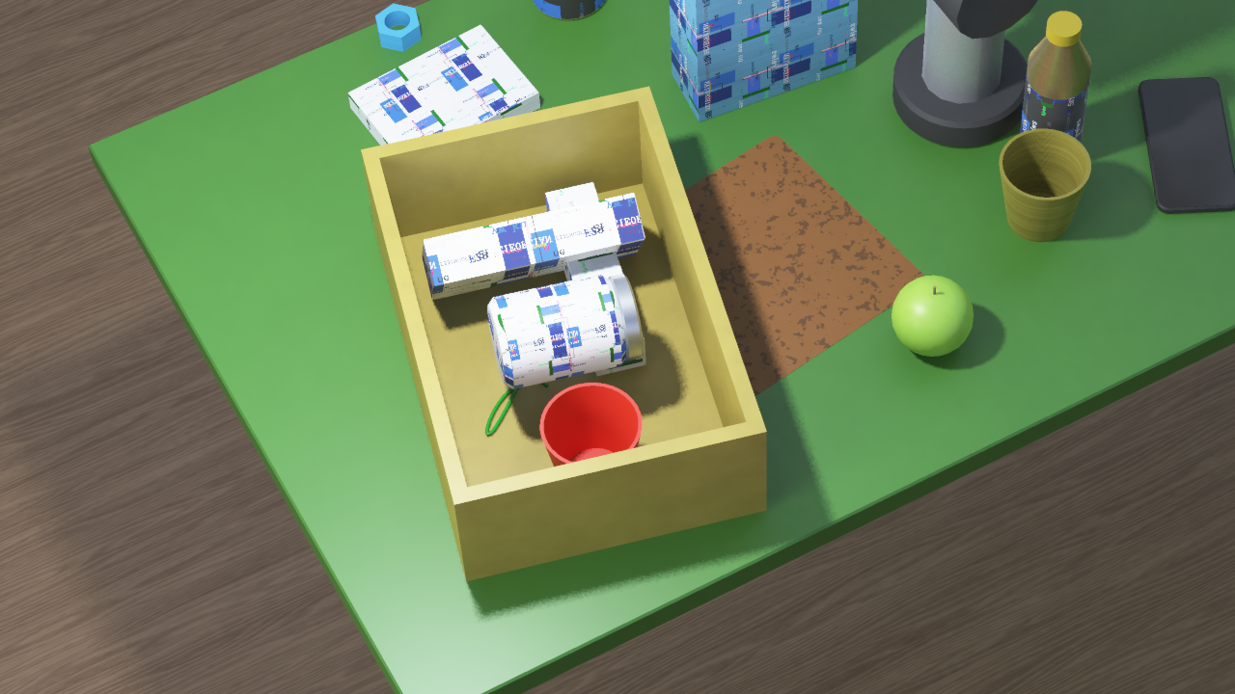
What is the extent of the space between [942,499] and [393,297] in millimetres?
1046

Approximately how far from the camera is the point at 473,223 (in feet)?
8.965

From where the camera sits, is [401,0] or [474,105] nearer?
[474,105]

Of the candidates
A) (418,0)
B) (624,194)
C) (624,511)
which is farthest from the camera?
(418,0)

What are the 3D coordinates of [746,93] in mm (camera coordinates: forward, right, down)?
(2788, 119, -234)

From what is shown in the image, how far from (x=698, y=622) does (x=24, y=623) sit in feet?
2.537

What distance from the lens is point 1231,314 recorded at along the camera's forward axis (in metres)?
2.644

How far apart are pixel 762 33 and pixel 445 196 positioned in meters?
0.323

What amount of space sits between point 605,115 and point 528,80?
0.537 ft

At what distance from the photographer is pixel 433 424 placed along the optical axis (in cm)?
246.6

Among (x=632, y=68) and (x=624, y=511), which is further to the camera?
(x=632, y=68)

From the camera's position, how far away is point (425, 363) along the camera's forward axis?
8.207 feet

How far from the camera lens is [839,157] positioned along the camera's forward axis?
2763 millimetres

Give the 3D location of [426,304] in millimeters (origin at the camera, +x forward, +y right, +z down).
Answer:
(2682, -169, -38)

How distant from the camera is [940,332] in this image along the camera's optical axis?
258.5 centimetres

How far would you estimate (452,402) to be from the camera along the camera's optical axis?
8.596 ft

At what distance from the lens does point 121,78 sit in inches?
155.08

